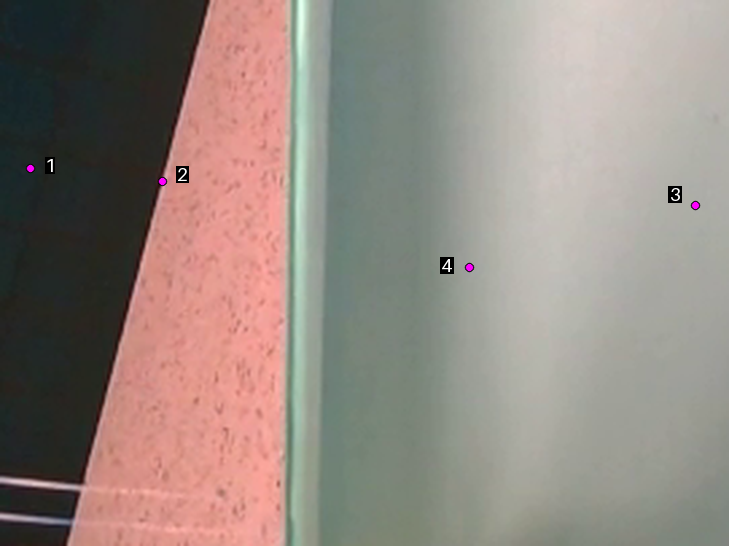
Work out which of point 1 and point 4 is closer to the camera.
point 4

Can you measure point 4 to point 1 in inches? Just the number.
15.2

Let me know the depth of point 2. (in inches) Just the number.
18.9

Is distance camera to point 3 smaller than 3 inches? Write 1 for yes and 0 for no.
0

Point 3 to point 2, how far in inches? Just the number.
15.3

